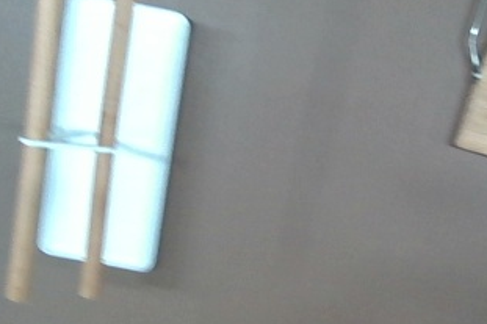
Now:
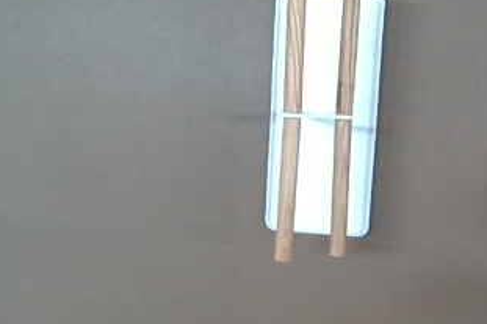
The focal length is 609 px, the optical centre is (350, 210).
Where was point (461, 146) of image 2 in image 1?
[259, 187]
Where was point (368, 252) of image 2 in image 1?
[153, 288]
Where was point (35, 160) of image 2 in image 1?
out of view
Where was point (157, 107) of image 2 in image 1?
out of view
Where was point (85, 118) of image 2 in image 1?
out of view
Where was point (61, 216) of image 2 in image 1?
out of view
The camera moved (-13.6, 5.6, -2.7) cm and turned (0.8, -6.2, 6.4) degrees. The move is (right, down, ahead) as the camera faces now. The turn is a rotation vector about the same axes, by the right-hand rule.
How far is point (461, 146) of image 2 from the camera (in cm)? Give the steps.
Match in image 1: (259, 187)
Lens distortion: small
Without the rotation = (259, 187) rotated by (-0.8, 6.2, -6.4) degrees = (324, 202)
Shift in x = 324 - 461 = -137 px
Pixels from centre = 324 - 350 = -26 px
Depth = (focal length * move right - pixels from centre * move ahead) / shift = (609 * (-13.6) - (-26) * (-2.7)) / (-137) = (-8282.4 - 70.2) / (-137) = -8352.6 / (-137) = 61.0 cm
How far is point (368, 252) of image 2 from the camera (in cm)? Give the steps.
Match in image 1: (153, 288)
Lens distortion: small
Without the rotation = (153, 288) rotated by (-0.8, 6.2, -6.4) degrees = (233, 312)
Shift in x = 233 - 368 = -135 px
Pixels from centre = 233 - 350 = -117 px
Depth = (focal length * move right - pixels from centre * move ahead) / shift = (609 * (-13.6) - (-117) * (-2.7)) / (-135) = (-8282.4 - 315.9) / (-135) = -8598.3 / (-135) = 63.7 cm
